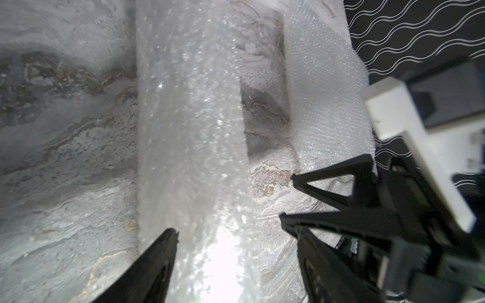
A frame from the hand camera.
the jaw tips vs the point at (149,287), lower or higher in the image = Higher.
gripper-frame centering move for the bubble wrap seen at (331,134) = 21 cm right / 6 cm down.
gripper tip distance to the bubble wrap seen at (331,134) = 36 cm.
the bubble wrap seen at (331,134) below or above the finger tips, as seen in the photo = Above.
